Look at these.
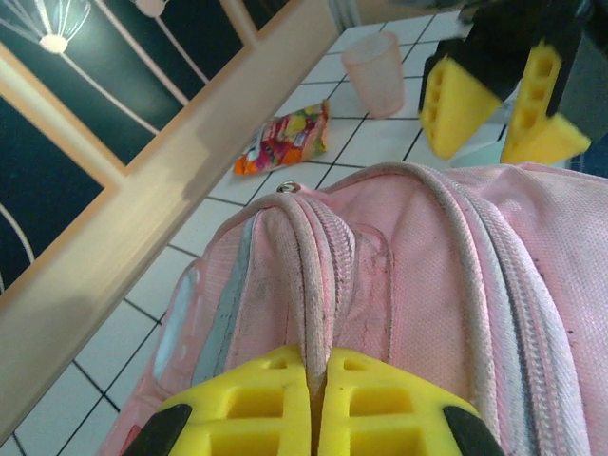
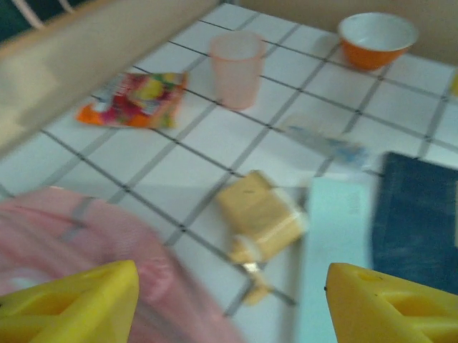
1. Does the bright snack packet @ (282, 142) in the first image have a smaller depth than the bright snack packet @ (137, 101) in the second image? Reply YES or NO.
NO.
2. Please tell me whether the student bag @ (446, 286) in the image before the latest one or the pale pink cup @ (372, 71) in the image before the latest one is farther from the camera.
The pale pink cup.
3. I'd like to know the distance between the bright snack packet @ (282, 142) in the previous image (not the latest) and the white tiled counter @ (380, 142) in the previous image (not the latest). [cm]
Roughly 14.3 centimetres.
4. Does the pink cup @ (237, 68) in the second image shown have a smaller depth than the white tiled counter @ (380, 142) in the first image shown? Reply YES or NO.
YES.
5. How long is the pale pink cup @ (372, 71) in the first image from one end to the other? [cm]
Roughly 11.4 centimetres.
